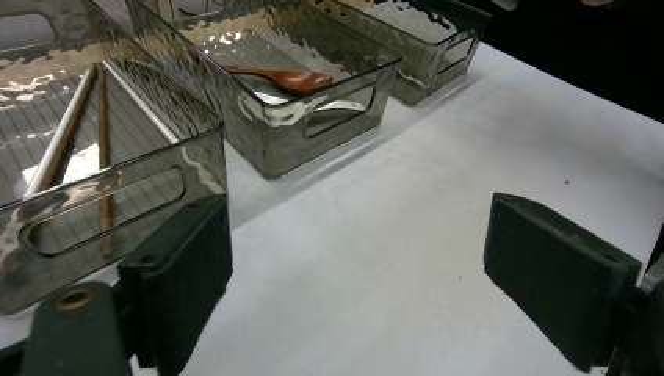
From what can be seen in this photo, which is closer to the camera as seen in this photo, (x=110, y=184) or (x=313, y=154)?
(x=110, y=184)

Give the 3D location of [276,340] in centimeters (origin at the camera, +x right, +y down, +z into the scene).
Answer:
(-3.4, 9.2, 20.5)

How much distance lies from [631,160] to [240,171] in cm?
43.5

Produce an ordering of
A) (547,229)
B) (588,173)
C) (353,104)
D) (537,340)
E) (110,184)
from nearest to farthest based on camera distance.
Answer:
(547,229) < (110,184) < (537,340) < (353,104) < (588,173)

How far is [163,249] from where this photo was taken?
0.07 metres

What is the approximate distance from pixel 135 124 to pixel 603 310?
0.35 metres

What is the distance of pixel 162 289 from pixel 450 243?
246mm

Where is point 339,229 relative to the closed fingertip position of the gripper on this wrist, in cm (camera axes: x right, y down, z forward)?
(-0.4, 2.5, 15.4)

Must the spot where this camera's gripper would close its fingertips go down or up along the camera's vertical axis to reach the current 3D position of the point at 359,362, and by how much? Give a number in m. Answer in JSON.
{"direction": "down", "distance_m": 0.097}

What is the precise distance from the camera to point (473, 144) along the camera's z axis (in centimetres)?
36.7

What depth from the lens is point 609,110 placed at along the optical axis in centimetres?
46.2

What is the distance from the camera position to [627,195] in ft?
1.13

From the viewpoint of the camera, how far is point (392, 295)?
0.24 m

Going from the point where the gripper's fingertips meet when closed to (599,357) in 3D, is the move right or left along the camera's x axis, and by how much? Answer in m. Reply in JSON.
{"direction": "right", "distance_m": 0.043}

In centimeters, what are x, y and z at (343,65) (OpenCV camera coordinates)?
(1.3, -13.5, 37.1)

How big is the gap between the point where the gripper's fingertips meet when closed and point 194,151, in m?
0.14

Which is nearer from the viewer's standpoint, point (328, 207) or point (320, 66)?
point (328, 207)

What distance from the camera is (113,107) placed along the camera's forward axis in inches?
12.78

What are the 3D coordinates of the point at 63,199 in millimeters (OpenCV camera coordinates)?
(-135, 6, 169)

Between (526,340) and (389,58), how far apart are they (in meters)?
0.26

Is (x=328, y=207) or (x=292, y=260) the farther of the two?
(x=328, y=207)

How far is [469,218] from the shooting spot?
294 millimetres

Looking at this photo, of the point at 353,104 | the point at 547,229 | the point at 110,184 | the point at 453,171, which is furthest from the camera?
the point at 453,171

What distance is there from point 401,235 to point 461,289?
0.06 m

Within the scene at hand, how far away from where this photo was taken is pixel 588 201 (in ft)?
1.08

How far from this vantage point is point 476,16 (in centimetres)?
43.5

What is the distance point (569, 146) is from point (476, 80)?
146 mm
